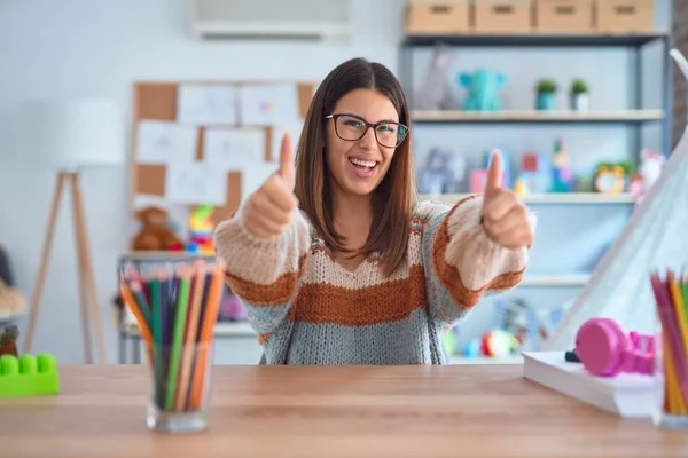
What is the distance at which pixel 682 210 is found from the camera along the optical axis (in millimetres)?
2818

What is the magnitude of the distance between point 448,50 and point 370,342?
9.23 ft

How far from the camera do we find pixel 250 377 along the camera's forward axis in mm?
1216

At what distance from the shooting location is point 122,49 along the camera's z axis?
4238 mm

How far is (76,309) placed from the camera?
423 centimetres

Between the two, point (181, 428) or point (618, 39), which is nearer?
point (181, 428)

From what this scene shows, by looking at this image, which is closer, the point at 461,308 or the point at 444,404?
the point at 444,404

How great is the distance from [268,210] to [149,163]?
3152 millimetres

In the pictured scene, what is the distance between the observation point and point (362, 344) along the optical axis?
159 cm

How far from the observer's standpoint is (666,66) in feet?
13.2

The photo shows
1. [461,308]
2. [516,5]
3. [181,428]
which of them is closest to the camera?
[181,428]

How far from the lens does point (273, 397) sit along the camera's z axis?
1057 mm

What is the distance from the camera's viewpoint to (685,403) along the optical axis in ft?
2.96

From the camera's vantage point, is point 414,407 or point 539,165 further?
point 539,165

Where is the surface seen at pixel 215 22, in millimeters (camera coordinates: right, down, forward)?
(-608, -975, 4121)

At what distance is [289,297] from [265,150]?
113 inches

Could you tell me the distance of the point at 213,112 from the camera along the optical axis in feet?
14.0

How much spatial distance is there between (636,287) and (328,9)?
2.07 meters

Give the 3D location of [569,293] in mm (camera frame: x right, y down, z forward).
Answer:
(1108, 318, 4301)

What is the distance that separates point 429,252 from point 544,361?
48cm

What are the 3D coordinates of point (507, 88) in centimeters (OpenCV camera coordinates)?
(80, -69, 427)

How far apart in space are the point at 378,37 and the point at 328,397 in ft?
11.2

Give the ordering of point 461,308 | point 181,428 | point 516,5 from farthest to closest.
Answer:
point 516,5, point 461,308, point 181,428
